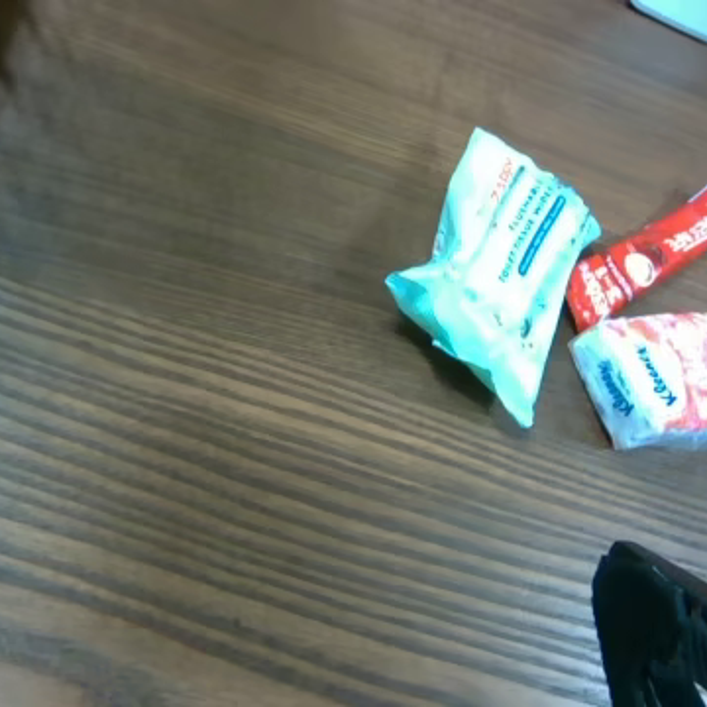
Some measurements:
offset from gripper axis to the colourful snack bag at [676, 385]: right by 172 mm, down by 57 mm
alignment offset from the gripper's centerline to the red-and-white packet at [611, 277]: right by 166 mm, down by 30 mm
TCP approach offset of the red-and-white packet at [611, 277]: 223 mm
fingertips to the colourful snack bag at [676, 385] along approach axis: 164 mm
